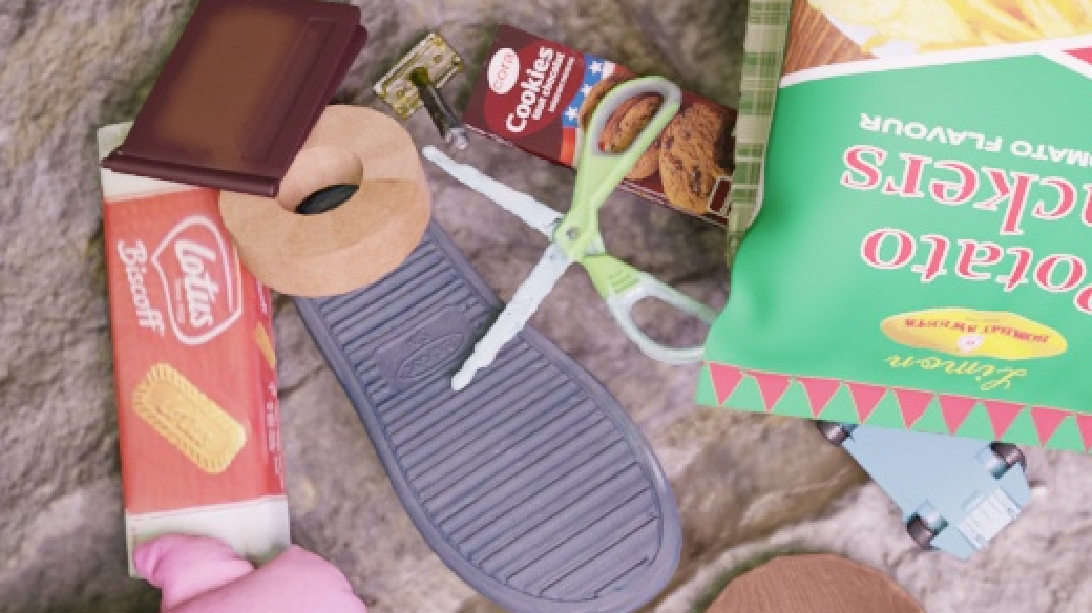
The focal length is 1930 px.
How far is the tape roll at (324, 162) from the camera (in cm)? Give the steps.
Edges: (247, 268), (411, 136)
Physical size ≈ 9.7 cm
Size in the image = √((411 − 247)² + (268 − 136)²) = 211 px
Distance = focal length × physical size ÷ size in the image = 1930 × 9.7 ÷ 211 = 88.7 cm
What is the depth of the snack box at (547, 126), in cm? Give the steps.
Edges: (478, 73), (733, 170)
Physical size ≈ 12.7 cm
Size in the image = √((733 − 478)² + (170 − 73)²) = 273 px
Distance = focal length × physical size ÷ size in the image = 1930 × 12.7 ÷ 273 = 89.8 cm
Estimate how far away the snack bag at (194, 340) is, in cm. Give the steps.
Edges: (180, 184), (209, 536)
Physical size ≈ 17.0 cm
Size in the image = √((209 − 180)² + (536 − 184)²) = 353 px
Distance = focal length × physical size ÷ size in the image = 1930 × 17.0 ÷ 353 = 92.9 cm
